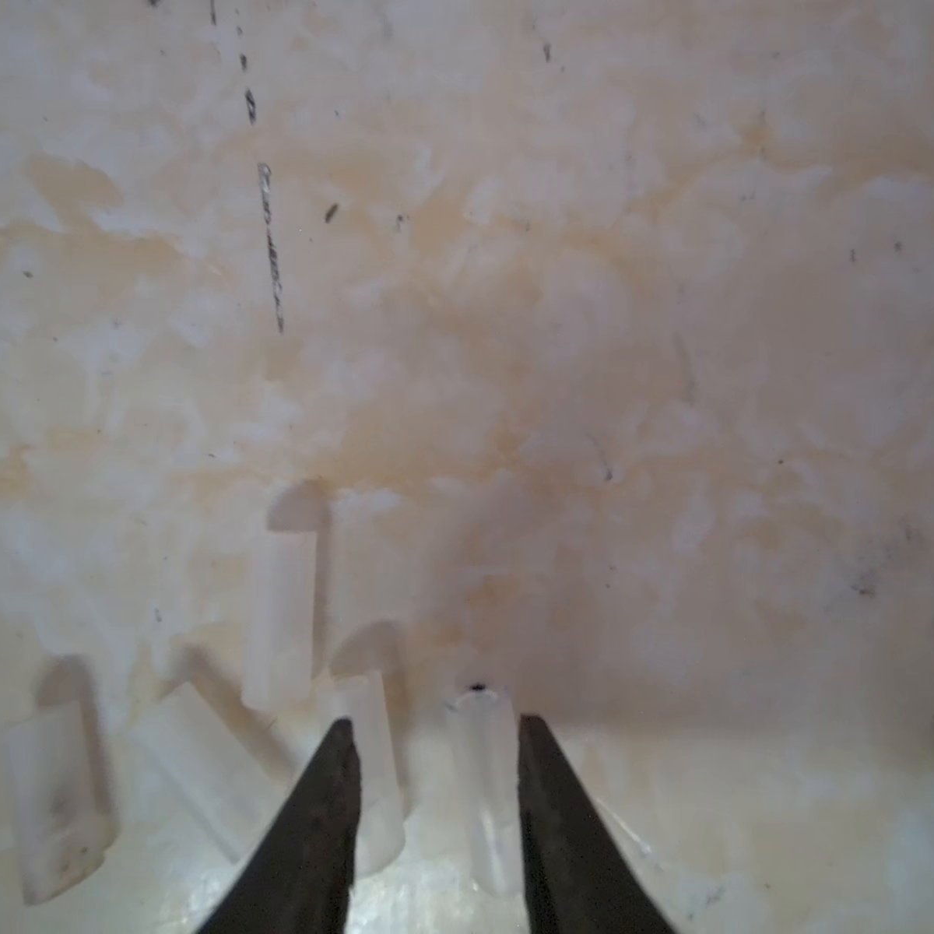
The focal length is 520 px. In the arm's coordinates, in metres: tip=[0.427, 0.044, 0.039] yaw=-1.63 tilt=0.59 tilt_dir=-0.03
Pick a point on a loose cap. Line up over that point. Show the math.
Loose cap: pixel (482, 784)
Where the gripper would land: (443, 703)
Gap right in the picture ≈ 0.009 m
Gap up in the picture ≈ -0.017 m
Picture right, in the arm's axes = (cos(yaw), sin(yaw)) = (cos(-1.63), sin(-1.63)) = (-0.059, -0.998)
Picture up, in the arm's axes = (-sin(yaw), cos(yaw)) = (0.998, -0.059)
Move = gap right · picture right + gap up · picture up = 0.009 · (-0.059, -0.998) + (-0.017) · (0.998, -0.059) = (-0.017, -0.008) m
Goal = tip + move = (0.427, 0.044) + (-0.017, -0.008) = (0.410, 0.036) m
Length of the move = √((-0.017)² + (-0.008)²) = 0.019 m
Lined up already (within 0.02 m)? 0.019 < 0.02, so yes
